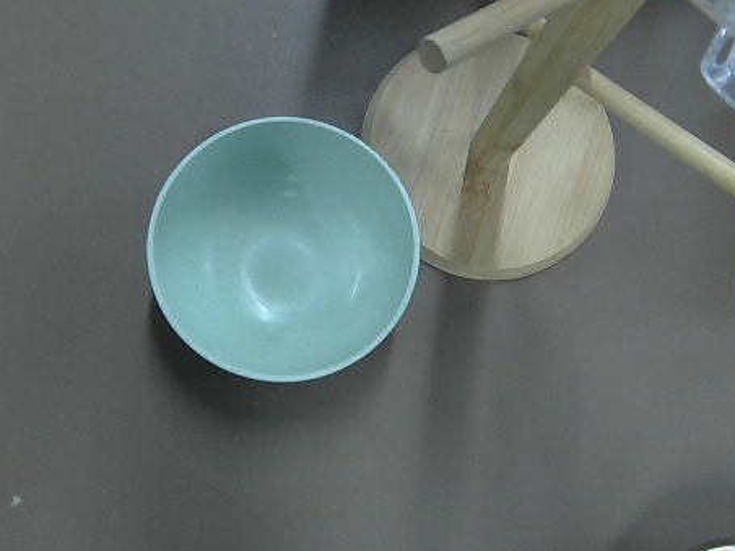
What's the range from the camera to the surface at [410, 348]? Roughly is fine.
~425 millimetres
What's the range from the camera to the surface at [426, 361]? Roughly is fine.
~424 millimetres
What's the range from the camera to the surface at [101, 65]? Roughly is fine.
~439 millimetres
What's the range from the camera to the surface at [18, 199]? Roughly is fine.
~422 millimetres
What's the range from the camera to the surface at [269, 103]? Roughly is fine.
~442 millimetres
